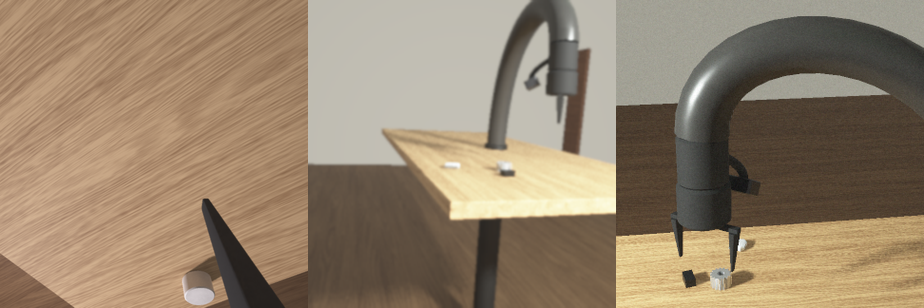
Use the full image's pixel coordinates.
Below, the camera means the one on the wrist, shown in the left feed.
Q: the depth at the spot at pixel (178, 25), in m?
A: Depth: 0.192 m.
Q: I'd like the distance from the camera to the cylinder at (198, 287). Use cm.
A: I'd say 30.8 cm.
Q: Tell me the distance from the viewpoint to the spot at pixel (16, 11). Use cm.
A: 18.1 cm from the camera.
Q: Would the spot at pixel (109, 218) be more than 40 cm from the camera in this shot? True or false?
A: False.
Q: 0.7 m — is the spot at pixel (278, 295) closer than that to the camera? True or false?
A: False.
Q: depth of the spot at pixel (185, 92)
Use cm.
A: Approximately 21.7 cm.
